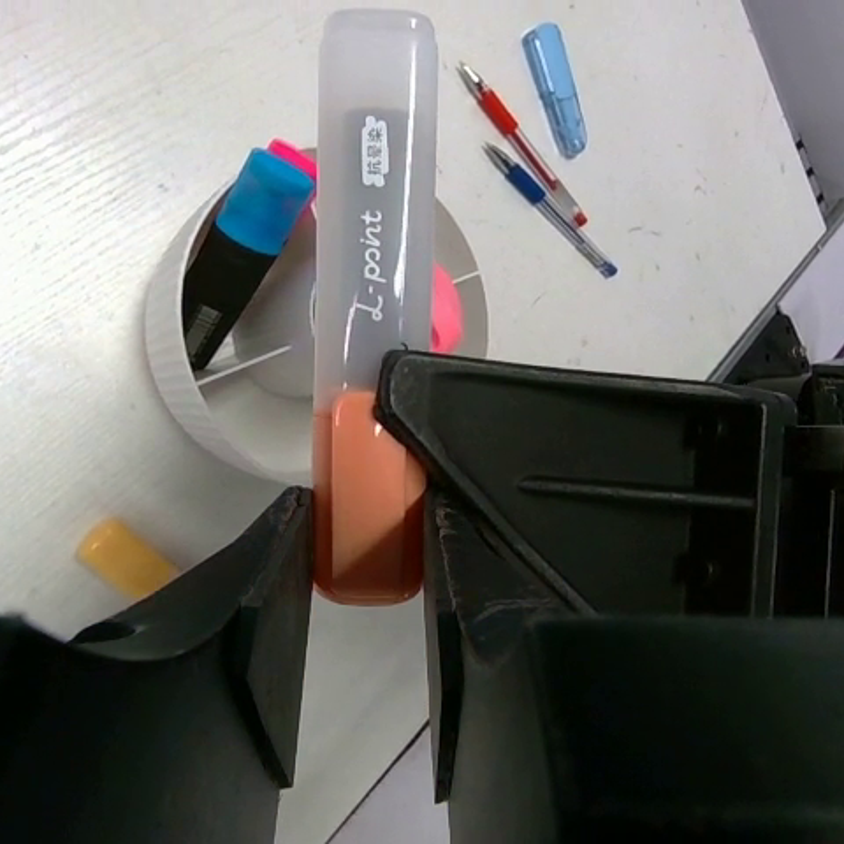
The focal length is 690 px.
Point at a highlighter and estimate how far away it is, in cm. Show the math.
Position in the image: (378, 60)
Opposite edges: (317, 306), (429, 307)
Apparent size = √((429 − 317)² + (307 − 306)²) = 112 px
Actual size ≈ 2.2 cm
Depth = focal length × actual size ÷ apparent size = 690 × 2.2 ÷ 112 = 13.6 cm
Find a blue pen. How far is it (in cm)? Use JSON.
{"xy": [516, 174], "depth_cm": 45.2}
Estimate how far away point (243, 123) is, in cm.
36.3
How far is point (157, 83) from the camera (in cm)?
34.0
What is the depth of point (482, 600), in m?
0.086
